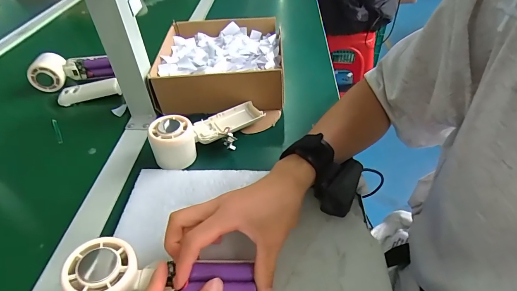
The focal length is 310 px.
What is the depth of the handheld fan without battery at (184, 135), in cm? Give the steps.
Endpoints: (148, 135), (265, 115)
Real size ~ 16.4 cm
Size in the image = sqrt((265 - 148)**2 + (135 - 115)**2) = 119 px
Depth = focal length * real size / size in the image = 310 * 16.4 / 119 = 42.7 cm
